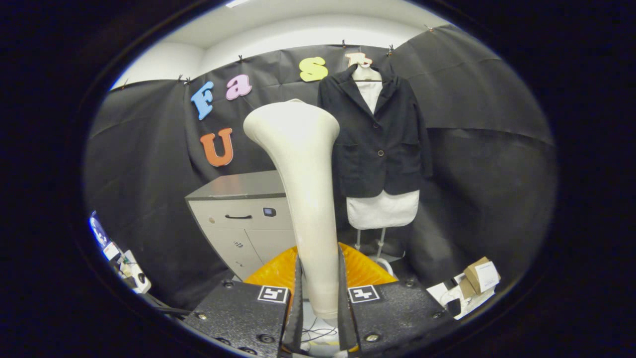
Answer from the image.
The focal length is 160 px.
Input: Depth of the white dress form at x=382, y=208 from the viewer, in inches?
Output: 25.4 inches
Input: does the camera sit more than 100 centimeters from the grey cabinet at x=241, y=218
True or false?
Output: False
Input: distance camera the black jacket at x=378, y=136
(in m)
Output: 0.587 meters
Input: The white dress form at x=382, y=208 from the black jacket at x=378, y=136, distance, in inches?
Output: 13.5 inches
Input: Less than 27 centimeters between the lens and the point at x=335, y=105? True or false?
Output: False
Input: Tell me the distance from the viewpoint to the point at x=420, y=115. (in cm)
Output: 55.8 centimeters
